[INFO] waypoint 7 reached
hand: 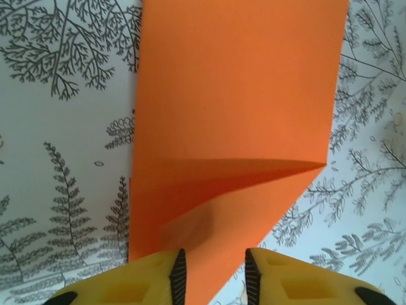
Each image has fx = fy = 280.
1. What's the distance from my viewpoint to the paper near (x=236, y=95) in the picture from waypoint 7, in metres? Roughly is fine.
It's roughly 0.12 meters from the lens.
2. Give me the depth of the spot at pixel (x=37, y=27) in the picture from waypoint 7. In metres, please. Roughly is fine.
The spot at pixel (x=37, y=27) in the picture from waypoint 7 sits about 0.09 meters away.
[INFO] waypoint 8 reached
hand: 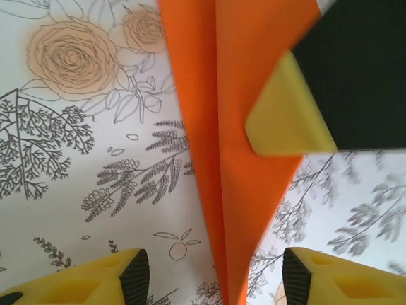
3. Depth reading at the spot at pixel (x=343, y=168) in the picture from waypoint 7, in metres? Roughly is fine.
0.16 meters, roughly.
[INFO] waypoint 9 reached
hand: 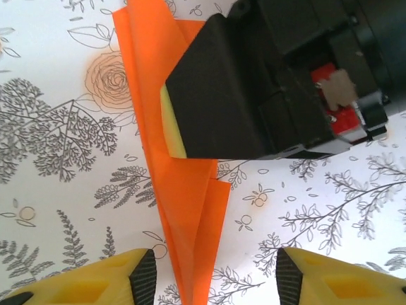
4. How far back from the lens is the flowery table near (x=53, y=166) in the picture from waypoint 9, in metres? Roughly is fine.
It's about 0.16 meters away.
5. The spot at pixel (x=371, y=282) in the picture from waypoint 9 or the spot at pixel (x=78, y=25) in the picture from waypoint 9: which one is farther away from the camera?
That would be the spot at pixel (x=78, y=25) in the picture from waypoint 9.
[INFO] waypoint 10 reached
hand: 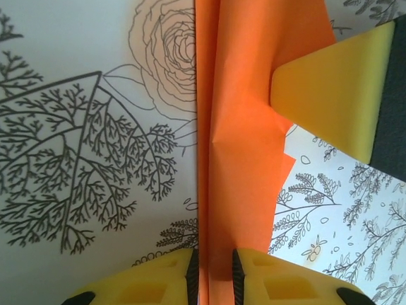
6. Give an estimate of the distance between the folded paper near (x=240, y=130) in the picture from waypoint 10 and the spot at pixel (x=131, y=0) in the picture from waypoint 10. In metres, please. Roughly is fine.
roughly 0.05 meters
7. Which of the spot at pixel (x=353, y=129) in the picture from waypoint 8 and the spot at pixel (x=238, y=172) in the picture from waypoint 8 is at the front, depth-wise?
The closer one is the spot at pixel (x=353, y=129) in the picture from waypoint 8.
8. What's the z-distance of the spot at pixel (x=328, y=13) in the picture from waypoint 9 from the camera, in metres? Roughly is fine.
0.07 meters from the camera.
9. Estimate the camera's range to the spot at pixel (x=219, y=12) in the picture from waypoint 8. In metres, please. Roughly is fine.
0.14 meters, roughly.
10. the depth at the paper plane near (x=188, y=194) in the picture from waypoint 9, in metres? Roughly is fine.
Looks like 0.14 meters.
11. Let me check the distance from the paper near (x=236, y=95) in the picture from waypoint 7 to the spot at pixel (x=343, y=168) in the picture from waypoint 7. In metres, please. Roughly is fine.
Best guess: 0.09 meters.
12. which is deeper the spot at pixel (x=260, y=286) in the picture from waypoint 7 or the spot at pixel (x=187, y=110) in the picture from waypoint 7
Farther: the spot at pixel (x=187, y=110) in the picture from waypoint 7
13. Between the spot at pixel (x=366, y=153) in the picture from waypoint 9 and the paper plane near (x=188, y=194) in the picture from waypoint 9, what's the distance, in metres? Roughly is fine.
Just about 0.12 meters.
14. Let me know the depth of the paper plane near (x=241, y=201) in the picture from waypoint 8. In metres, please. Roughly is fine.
Around 0.12 meters.
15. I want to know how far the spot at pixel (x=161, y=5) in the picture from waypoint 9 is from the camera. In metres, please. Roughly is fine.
Maybe 0.16 meters.
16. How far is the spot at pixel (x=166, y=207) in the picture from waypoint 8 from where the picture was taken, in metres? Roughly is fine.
About 0.13 meters.
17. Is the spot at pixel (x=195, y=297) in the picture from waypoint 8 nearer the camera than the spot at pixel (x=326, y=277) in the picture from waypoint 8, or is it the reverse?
The spot at pixel (x=326, y=277) in the picture from waypoint 8 is nearer the lens.
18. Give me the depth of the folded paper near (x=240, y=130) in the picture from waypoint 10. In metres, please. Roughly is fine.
The folded paper near (x=240, y=130) in the picture from waypoint 10 sits about 0.09 meters away.
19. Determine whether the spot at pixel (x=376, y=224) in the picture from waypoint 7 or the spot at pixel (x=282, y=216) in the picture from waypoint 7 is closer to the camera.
The spot at pixel (x=282, y=216) in the picture from waypoint 7 is closer.
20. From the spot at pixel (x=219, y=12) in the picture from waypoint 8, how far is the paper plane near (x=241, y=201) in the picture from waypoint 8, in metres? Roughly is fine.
Best guess: 0.10 meters.
